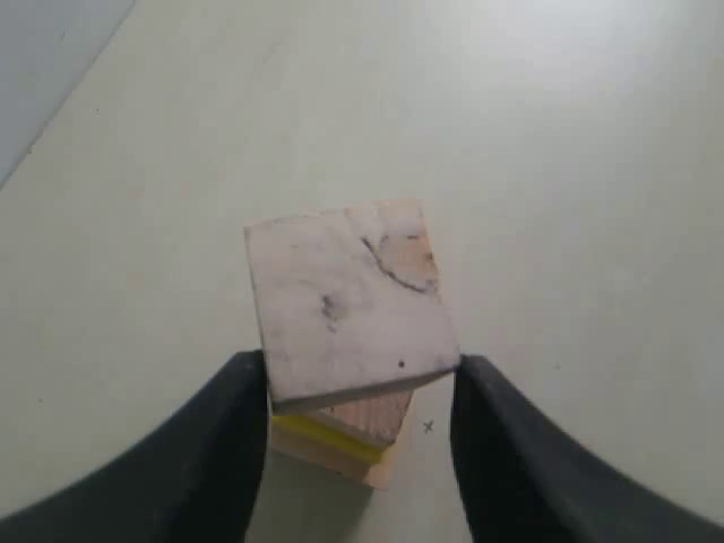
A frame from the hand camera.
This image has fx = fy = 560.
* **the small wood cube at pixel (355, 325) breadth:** 3.7 cm
